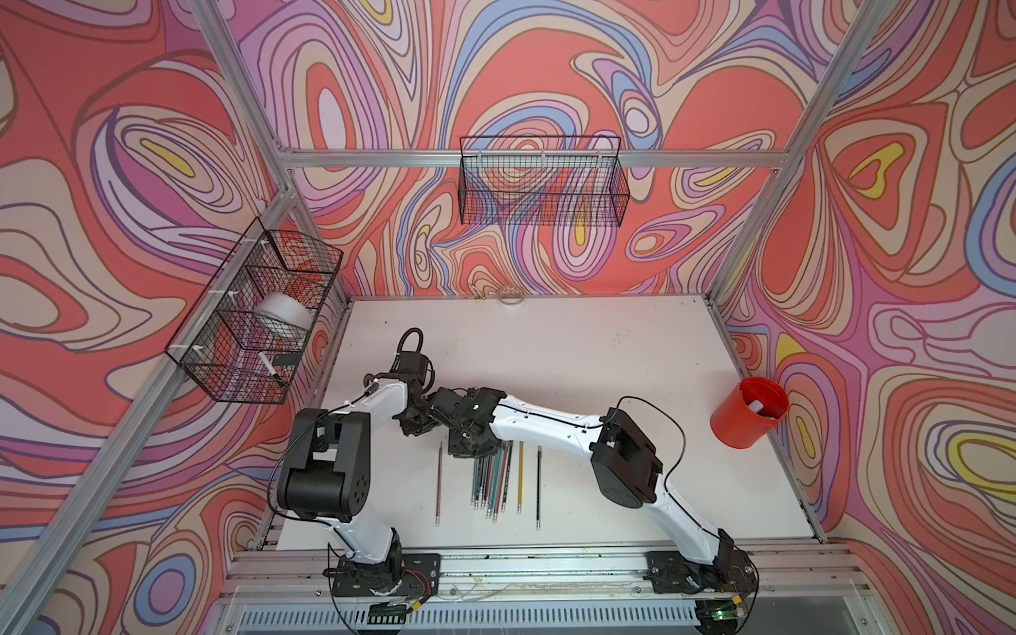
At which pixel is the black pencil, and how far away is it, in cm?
(539, 457), 89.6 cm
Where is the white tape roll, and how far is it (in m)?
(283, 307), 0.759 m
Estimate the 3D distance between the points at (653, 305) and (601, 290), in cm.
16.7
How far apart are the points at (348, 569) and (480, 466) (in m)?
0.32
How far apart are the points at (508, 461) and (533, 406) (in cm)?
32.2
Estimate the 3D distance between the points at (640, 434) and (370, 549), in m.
0.45
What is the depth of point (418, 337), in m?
0.88
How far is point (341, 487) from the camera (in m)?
0.47
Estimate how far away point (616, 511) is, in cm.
81.9
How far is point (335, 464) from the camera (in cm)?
47.5
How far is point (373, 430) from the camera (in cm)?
57.1
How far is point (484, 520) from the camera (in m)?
0.82
